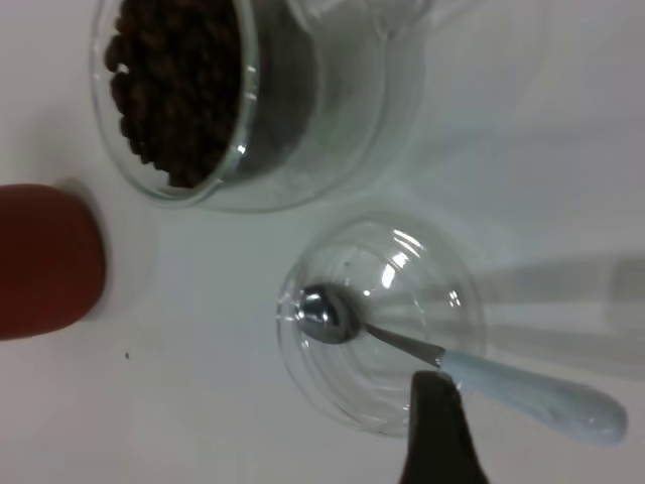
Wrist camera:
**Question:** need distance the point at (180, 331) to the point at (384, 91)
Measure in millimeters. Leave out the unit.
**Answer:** 181

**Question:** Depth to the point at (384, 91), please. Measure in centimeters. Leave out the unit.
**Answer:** 23

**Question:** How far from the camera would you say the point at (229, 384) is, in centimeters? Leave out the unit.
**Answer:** 32

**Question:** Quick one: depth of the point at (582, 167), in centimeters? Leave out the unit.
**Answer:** 19

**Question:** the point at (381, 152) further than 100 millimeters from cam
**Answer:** yes

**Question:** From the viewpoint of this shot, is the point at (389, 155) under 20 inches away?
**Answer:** yes

